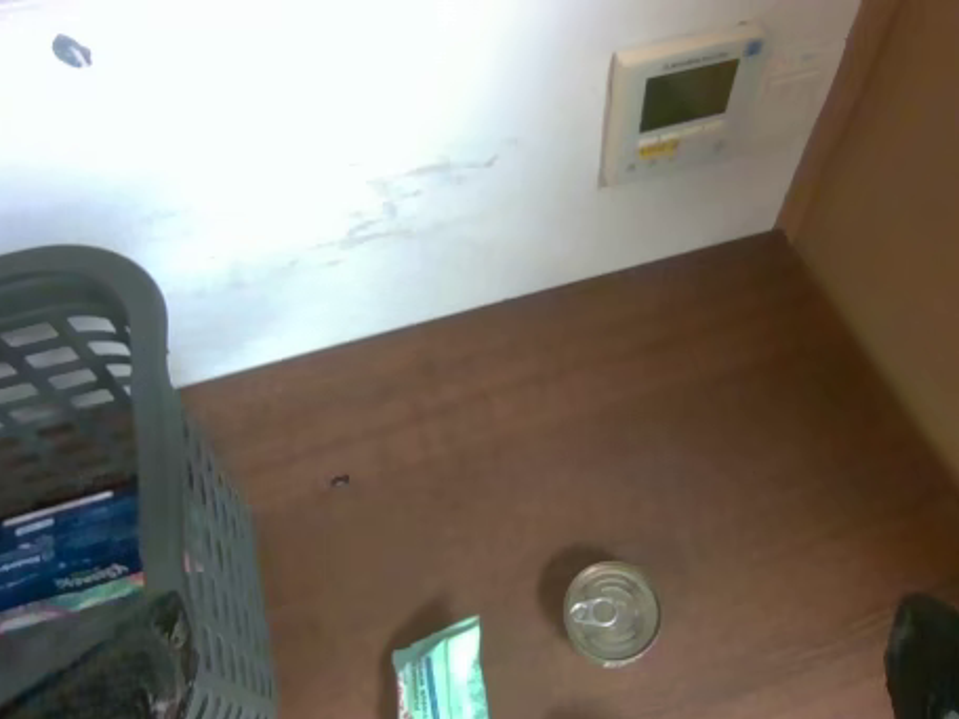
gap between jaw tips and the pale green wipes pack at (440, 686)? Round it. Answer in a sentence.
From the end effector fingertips to the pale green wipes pack at (440, 686) it is 44 cm.

